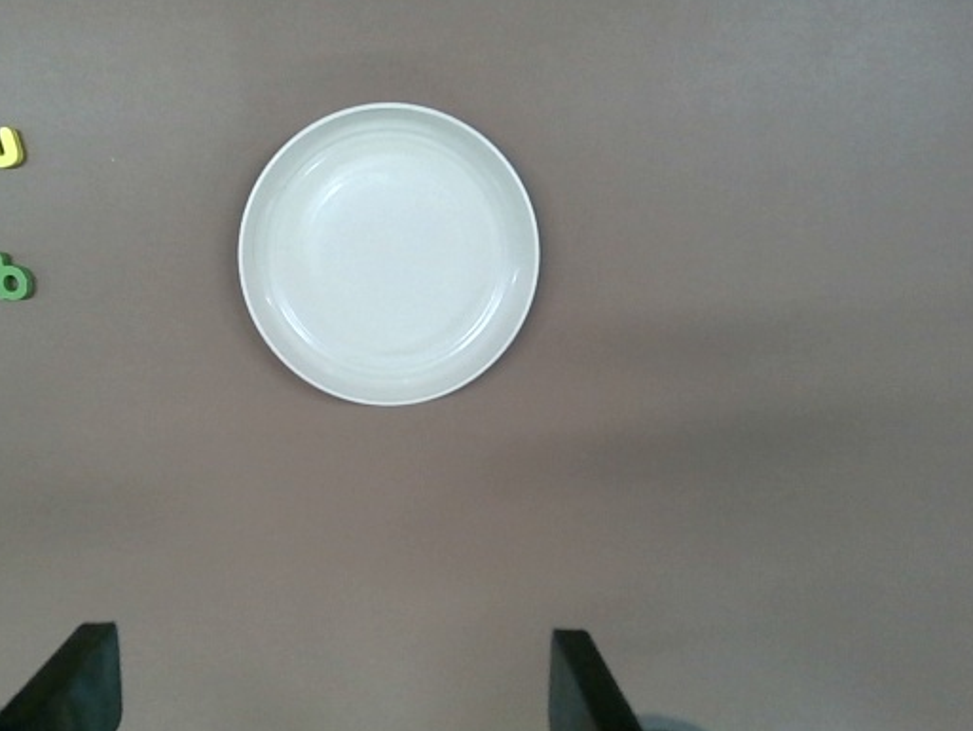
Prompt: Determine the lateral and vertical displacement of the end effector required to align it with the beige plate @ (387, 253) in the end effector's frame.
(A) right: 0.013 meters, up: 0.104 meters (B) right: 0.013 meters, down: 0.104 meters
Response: (A)

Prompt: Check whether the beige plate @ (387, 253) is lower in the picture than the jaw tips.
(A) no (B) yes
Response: (A)

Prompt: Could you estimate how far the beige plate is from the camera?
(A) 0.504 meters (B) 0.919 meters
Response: (A)

